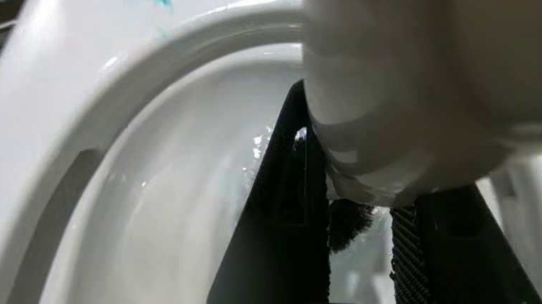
### How far is the spot at (x=135, y=99) from me, looking through this camera?
around 27.6 cm

### Straight-line distance, the spot at (x=135, y=99) to the spot at (x=436, y=244)?
around 22.9 cm

### Does the spot at (x=221, y=169) appear deeper in the image than the spot at (x=436, y=244)? (yes/no)
yes

### Could you check if the spot at (x=89, y=56) is closer to the camera than 11 cm? (yes/no)
no

### From where this photo was taken, how far away is the spot at (x=87, y=82)?
around 24.6 cm

### What depth does the camera see the spot at (x=209, y=254) at?
around 39.1 cm

### Say the depth of the spot at (x=106, y=8).
around 24.8 cm

